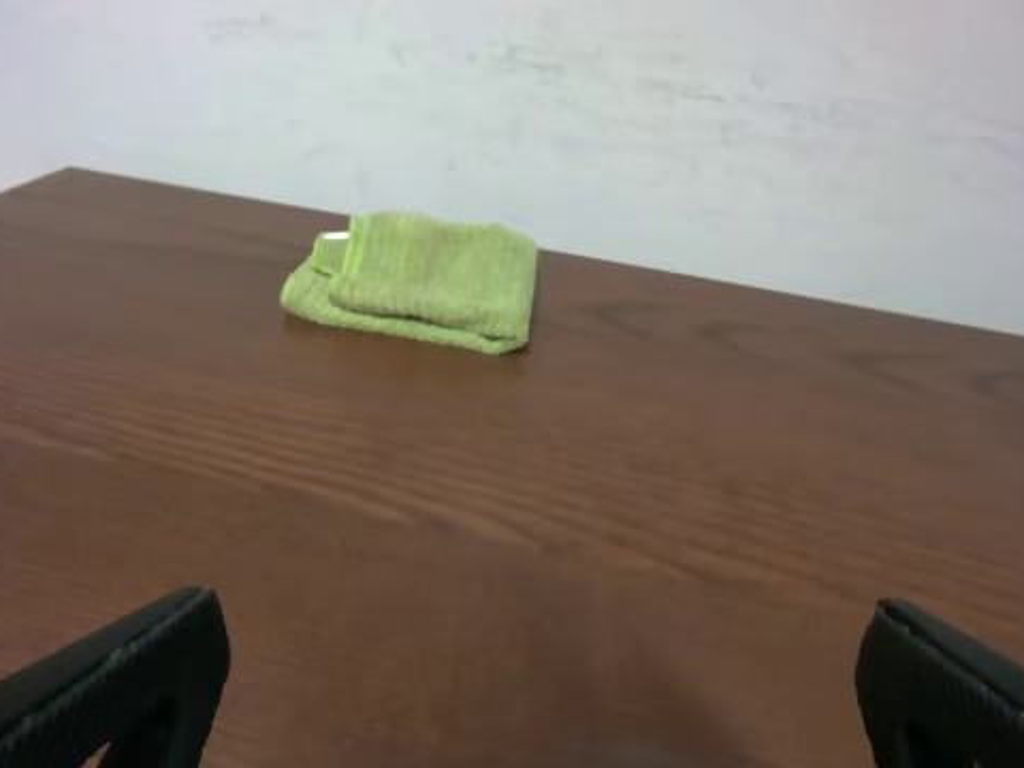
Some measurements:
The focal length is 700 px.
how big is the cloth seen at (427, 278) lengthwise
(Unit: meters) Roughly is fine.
~0.16 metres
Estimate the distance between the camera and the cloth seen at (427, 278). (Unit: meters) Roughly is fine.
~0.48 metres
